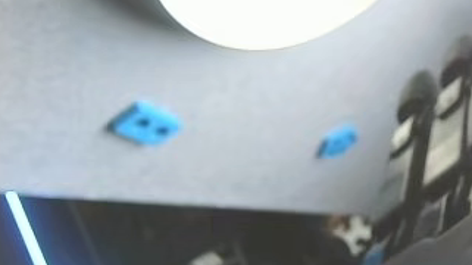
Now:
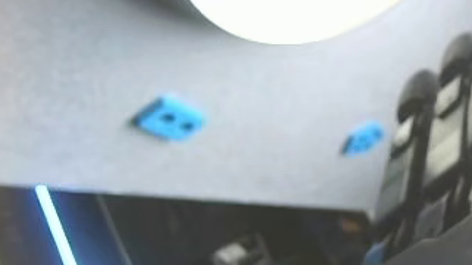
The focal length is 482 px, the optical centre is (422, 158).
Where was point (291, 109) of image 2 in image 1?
[266, 113]
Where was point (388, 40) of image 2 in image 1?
[360, 45]
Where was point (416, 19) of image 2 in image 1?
[387, 25]
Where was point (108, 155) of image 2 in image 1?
[84, 160]
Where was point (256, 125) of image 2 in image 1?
[231, 130]
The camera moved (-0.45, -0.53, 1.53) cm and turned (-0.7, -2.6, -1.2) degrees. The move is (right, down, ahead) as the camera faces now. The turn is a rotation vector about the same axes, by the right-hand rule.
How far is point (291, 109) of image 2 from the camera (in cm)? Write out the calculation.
In image 1: (266, 113)
Lens distortion: small
Without the rotation = (266, 113) rotated by (0.7, 2.6, 1.2) degrees = (291, 105)
Parallax in y = 105 − 109 = -4 px, too small to triangulate
Estimated depth ≈ 43.9 cm
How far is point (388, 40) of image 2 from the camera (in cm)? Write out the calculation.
In image 1: (360, 45)
Lens distortion: small
Without the rotation = (360, 45) rotated by (0.7, 2.6, 1.2) degrees = (384, 38)
Parallax in x = 384 − 388 = -4 px, too small to triangulate
Estimated depth ≈ 43.9 cm
